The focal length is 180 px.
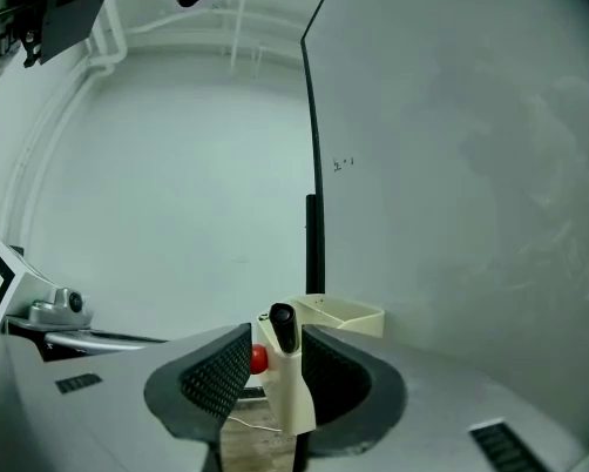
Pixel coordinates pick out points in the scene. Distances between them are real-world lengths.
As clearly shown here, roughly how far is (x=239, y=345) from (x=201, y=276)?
1278 millimetres

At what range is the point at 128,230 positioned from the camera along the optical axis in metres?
1.004

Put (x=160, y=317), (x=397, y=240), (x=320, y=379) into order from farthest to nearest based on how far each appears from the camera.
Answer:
1. (x=160, y=317)
2. (x=397, y=240)
3. (x=320, y=379)

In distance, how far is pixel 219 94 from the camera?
1.406 metres

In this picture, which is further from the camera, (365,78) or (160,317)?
(160,317)

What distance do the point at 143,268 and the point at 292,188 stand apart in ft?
4.451

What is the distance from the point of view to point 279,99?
162.0cm

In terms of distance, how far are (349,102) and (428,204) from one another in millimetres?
206

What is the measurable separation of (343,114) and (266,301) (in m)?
1.291

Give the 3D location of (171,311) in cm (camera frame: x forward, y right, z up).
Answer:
(105.8, -88.0, -56.5)

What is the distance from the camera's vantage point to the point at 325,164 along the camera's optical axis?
29.6 cm

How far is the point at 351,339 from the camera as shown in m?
0.085

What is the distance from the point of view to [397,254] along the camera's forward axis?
0.551 ft

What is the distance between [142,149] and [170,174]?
394mm

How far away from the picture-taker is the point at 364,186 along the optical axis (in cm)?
21.4

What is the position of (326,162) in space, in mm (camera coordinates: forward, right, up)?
(293, 57, 125)

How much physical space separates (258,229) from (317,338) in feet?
4.275

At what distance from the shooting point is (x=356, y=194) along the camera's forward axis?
0.227m

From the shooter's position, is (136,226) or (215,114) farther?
(215,114)

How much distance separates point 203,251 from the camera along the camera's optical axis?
3.910 feet

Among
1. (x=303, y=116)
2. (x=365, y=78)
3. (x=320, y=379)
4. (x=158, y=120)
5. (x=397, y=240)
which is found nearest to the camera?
(x=320, y=379)

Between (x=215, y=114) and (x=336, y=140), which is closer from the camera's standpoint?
(x=336, y=140)

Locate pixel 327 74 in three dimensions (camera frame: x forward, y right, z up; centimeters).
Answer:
(28.9, 7.8, 32.6)
